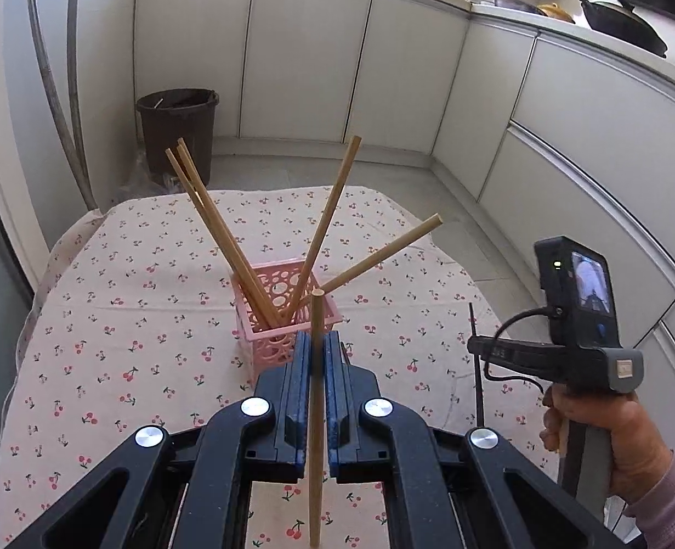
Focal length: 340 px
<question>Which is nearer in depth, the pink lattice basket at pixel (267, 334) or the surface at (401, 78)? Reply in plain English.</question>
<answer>Checking the pink lattice basket at pixel (267, 334) against the surface at (401, 78), the one with less depth is the pink lattice basket at pixel (267, 334).</answer>
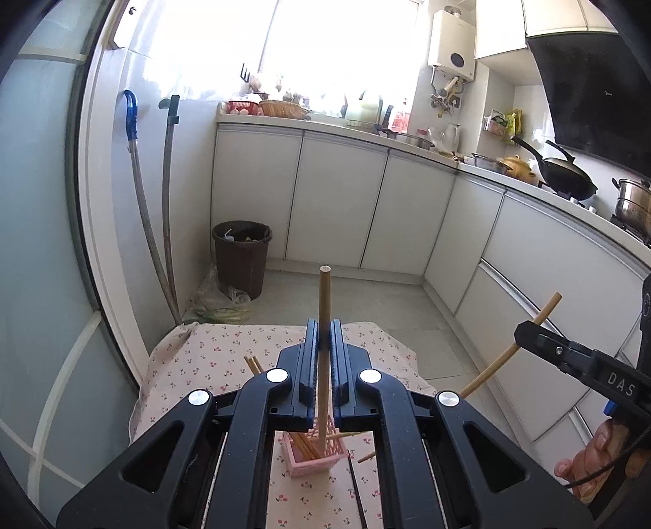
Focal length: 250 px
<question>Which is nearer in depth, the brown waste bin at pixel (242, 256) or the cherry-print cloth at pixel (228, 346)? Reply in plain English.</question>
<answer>Checking the brown waste bin at pixel (242, 256) against the cherry-print cloth at pixel (228, 346), the one with less depth is the cherry-print cloth.</answer>
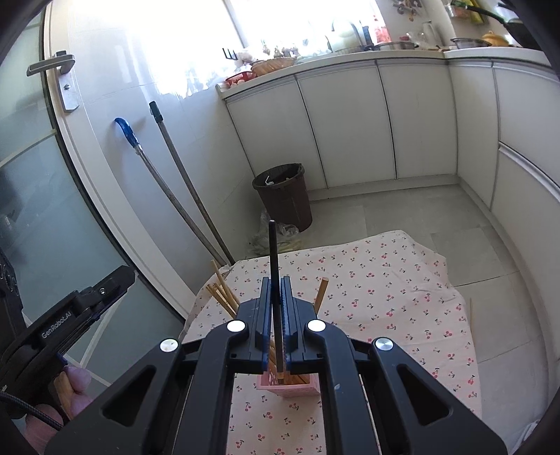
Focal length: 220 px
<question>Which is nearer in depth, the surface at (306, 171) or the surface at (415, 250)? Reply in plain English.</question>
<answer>Checking the surface at (306, 171) against the surface at (415, 250), the one with less depth is the surface at (415, 250).</answer>
